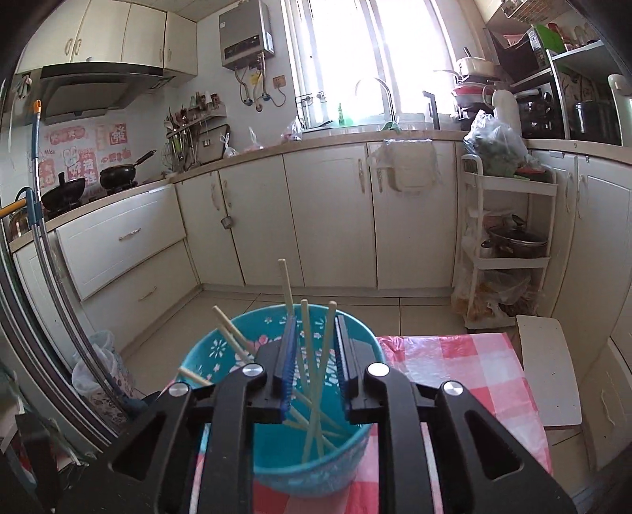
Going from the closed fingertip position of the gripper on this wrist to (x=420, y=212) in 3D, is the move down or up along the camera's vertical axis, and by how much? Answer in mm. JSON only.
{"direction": "up", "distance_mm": 255}

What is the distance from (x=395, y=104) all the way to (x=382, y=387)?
165.6 centimetres

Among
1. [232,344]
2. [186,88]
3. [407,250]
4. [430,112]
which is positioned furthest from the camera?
[186,88]

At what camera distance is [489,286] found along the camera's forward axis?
799 mm

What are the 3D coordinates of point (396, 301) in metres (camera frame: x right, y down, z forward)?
(0.397, 0.182, 1.150)

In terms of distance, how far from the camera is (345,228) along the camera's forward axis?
3.501 ft

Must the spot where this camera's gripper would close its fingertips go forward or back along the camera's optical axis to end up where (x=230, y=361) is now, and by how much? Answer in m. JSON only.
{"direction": "forward", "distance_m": 0.042}

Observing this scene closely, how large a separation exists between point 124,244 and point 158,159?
3.585 feet

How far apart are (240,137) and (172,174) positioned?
60.1cm

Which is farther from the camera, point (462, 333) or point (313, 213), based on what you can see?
point (313, 213)

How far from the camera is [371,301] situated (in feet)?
3.901

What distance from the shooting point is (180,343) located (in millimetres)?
1051

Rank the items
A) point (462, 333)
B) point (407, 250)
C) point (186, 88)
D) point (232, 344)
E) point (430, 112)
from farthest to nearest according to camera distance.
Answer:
point (186, 88)
point (430, 112)
point (407, 250)
point (462, 333)
point (232, 344)

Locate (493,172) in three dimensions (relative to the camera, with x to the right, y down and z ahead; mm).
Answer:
(565, -292, 578)

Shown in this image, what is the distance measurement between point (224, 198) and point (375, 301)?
0.928 metres

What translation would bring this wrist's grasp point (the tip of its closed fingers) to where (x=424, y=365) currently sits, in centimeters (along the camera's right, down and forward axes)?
(14.6, 10.0, 15.8)

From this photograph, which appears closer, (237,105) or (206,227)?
(206,227)

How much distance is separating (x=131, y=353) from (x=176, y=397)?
1342 millimetres

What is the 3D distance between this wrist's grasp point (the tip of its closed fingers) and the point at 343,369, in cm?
4.8

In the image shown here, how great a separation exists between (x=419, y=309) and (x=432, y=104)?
3.776 ft

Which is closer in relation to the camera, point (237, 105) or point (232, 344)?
point (232, 344)

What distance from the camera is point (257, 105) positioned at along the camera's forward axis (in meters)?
1.400

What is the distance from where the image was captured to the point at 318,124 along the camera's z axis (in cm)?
142.8

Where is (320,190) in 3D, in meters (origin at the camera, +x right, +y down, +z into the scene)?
(0.021, -0.323, 1.026)

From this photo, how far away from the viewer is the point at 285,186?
1061mm

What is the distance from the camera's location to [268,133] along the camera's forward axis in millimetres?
1460

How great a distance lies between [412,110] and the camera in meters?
1.235
